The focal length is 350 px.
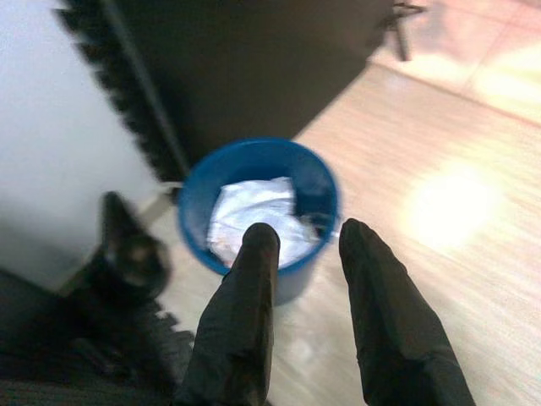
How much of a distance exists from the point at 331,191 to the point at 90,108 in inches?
18.76

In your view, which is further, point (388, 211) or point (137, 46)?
point (388, 211)

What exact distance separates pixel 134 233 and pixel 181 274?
0.547ft

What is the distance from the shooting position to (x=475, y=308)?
30.49 inches

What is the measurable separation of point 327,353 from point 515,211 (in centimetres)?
61.0

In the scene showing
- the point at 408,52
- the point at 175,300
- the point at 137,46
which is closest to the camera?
the point at 137,46

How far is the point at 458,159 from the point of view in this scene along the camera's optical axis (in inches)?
38.91

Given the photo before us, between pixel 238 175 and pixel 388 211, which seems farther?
pixel 388 211

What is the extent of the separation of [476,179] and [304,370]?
68.2 cm

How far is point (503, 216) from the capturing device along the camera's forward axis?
0.888m

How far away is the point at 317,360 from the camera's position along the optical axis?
0.755 meters

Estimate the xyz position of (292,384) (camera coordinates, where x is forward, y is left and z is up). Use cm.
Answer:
(73.1, -4.2, -38.3)

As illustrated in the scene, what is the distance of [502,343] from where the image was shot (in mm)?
730

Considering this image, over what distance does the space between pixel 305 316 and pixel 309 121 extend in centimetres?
55.3

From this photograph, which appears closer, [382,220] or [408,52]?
[382,220]

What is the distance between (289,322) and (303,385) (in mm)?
134

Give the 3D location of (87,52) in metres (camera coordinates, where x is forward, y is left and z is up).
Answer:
(0.579, 0.313, 0.255)

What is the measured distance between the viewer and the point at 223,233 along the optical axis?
2.517 feet

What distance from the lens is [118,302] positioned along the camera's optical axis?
0.825 meters

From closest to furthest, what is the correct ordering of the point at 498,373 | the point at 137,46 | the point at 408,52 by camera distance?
the point at 137,46, the point at 498,373, the point at 408,52

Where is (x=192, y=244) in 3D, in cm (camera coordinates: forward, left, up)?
(61.0, 14.2, -7.3)

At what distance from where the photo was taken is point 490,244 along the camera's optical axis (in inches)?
33.51

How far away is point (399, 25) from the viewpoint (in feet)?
3.738
